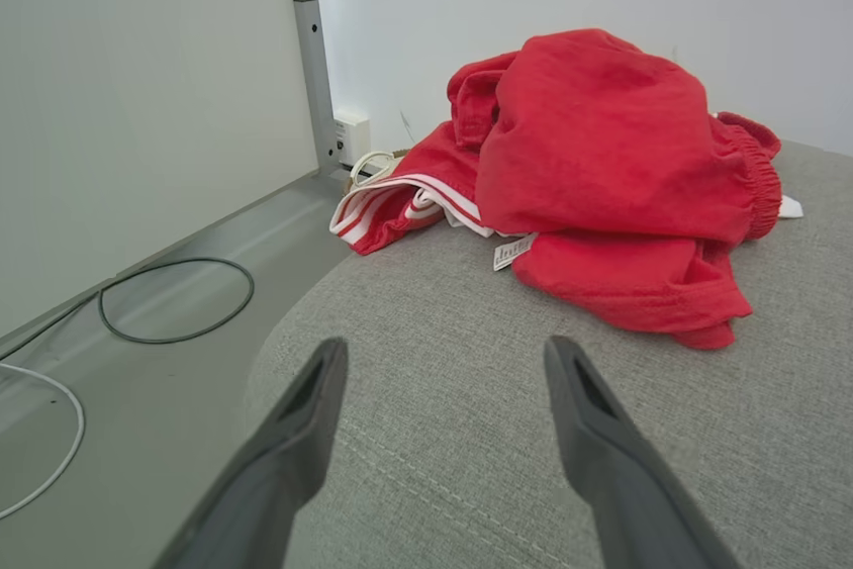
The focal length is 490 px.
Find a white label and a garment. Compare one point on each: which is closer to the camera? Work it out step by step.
White label: pixel (504, 256), depth ~ 28.3 cm
Garment: pixel (581, 155), depth ~ 23.9 cm
Compare the depths: 23.9 < 28.3
Closer: garment
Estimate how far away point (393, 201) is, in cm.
31.1
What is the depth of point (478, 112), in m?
0.31
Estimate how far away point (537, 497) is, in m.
0.19
